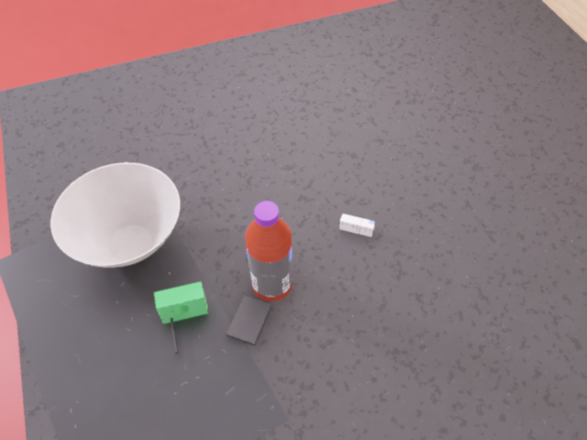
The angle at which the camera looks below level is 55°.
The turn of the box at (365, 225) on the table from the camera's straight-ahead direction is 72°.
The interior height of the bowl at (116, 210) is 3 inches.
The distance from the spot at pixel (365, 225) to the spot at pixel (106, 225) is 16 inches.
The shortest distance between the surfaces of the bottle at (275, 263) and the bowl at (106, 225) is 5 inches.
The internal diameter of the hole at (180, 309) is 1 inch.
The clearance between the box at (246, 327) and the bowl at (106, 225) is 5 inches.
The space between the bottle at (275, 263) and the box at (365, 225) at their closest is 4 inches.
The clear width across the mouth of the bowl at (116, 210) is 7 inches.
